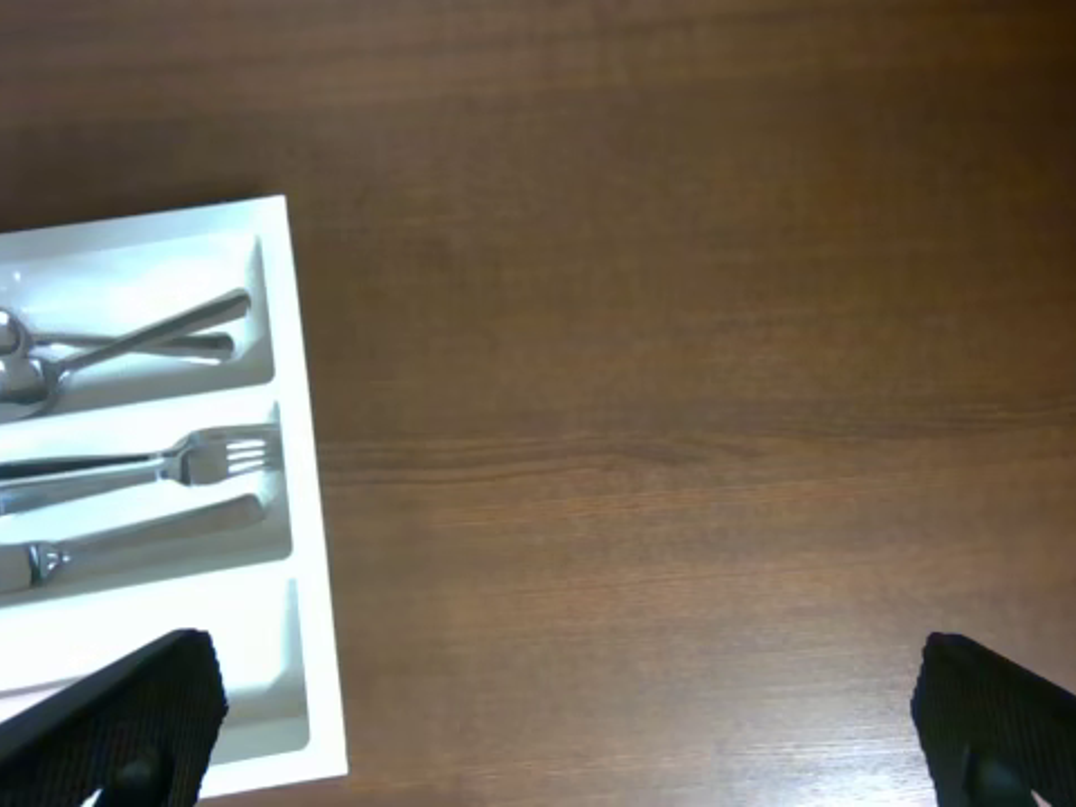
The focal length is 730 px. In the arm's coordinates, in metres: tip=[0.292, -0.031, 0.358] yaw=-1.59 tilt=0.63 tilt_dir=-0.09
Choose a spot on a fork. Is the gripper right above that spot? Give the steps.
Fork: at (220, 458)
Where the gripper would land: (529, 574)
Offset right in the picture ≈ -0.193 m
Offset up in the picture ≈ 0.068 m
Picture right, in the arm's axes = (cos(yaw), sin(yaw)) = (cos(-1.59), sin(-1.59)) = (-0.019, -1.000)
Picture up, in the arm's axes = (-sin(yaw), cos(yaw)) = (1.000, -0.019)
Move = offset right × picture right + offset up × picture up = -0.193 × (-0.019, -1.000) + 0.068 × (1.000, -0.019) = (0.072, 0.192) m
Target = tip + move = (0.292, -0.031) + (0.072, 0.192) = (0.364, 0.161) m
Length of the move = √(0.072² + 0.192²) = 0.205 m
Lined up (within 0.02 m)? 0.205 ≥ 0.02, so no
